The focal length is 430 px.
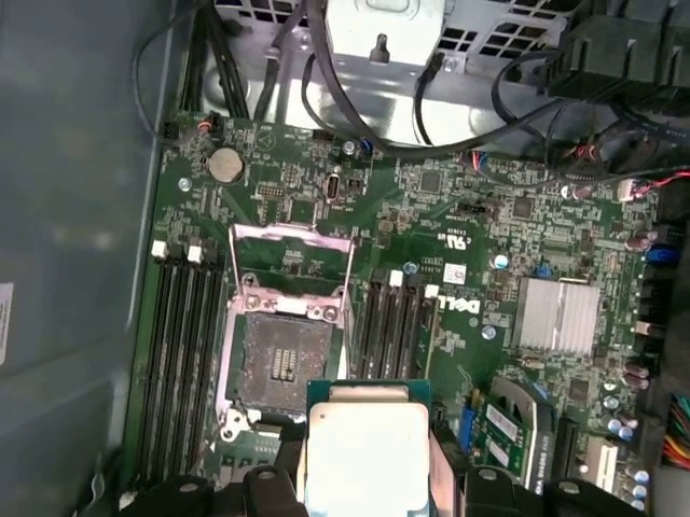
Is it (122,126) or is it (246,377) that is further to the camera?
(246,377)

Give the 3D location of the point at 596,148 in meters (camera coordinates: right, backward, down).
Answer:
(0.150, -0.250, -0.068)

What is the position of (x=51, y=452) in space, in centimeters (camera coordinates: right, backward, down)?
(-13.4, -19.4, 8.7)

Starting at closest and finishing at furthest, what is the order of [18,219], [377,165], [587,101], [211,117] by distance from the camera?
[18,219] < [587,101] < [211,117] < [377,165]

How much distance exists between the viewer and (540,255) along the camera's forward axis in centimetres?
26.1

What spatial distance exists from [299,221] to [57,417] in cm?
15.6

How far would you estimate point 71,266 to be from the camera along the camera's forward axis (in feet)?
0.614

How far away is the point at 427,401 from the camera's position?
15.2cm

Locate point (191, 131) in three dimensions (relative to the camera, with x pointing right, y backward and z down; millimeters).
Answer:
(-86, -243, -75)

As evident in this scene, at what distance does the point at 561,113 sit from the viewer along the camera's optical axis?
9.74 inches

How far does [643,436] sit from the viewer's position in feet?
0.824

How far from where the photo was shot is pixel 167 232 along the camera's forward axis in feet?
0.841

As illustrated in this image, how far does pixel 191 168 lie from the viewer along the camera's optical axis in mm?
256

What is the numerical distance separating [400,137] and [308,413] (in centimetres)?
18.6

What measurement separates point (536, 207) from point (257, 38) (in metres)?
0.205

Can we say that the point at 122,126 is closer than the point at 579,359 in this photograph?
Yes

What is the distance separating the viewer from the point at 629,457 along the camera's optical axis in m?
0.256

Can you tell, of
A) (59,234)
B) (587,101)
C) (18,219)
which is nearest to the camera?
(18,219)

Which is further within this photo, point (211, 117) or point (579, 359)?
point (579, 359)

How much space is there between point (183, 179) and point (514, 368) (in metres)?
0.231

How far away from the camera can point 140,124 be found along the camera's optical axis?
9.09 inches

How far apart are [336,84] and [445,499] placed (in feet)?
0.557

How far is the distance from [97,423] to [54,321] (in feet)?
0.279
